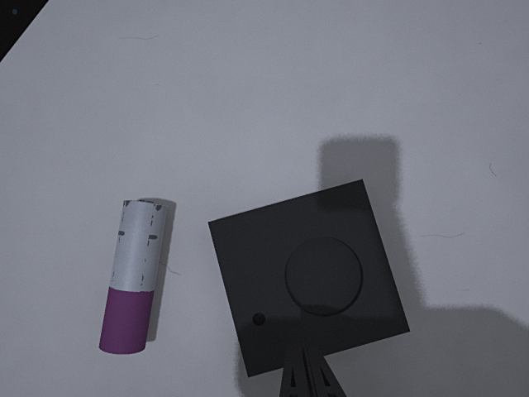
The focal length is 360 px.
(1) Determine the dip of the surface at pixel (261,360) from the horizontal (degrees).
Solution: 0
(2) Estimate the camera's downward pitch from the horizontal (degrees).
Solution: 84
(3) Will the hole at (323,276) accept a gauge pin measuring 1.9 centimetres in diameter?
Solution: yes
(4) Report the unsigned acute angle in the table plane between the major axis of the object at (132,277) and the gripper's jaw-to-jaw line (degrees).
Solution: 82
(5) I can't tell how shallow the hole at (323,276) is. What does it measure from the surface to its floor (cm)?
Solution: 0.5
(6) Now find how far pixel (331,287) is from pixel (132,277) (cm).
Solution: 9.4
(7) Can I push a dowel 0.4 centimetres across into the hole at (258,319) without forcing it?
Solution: yes
